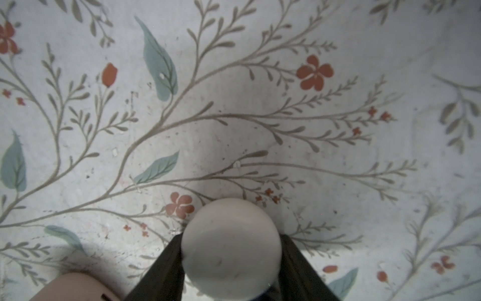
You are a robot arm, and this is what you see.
hand lateral shift for the white earphone case at <232, 247> ... 0.001 metres left.
